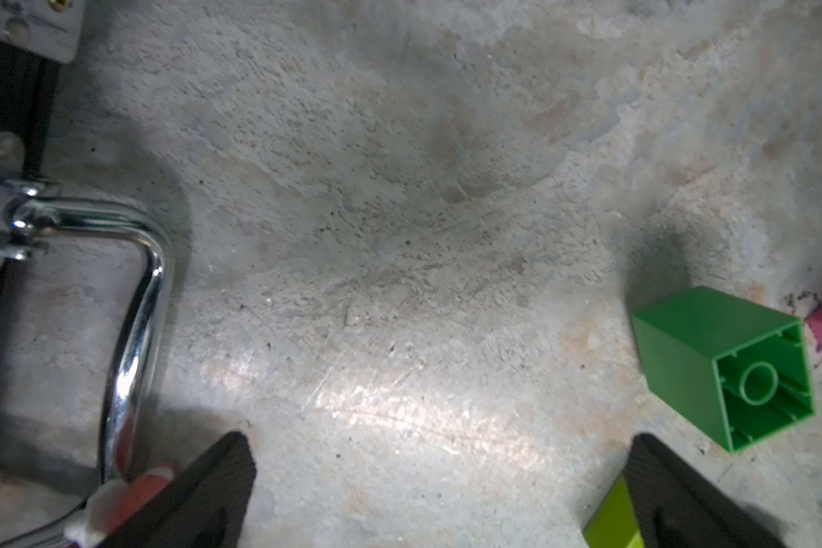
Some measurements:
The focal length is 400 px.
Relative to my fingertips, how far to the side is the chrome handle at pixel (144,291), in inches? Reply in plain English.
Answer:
Centering the tool tip on the chrome handle at pixel (144,291) calls for a sideways translation of 3.6 in to the left.
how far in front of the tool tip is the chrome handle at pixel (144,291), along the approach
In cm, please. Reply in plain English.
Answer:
The approach depth from the fingertips to the chrome handle at pixel (144,291) is about 3.7 cm.
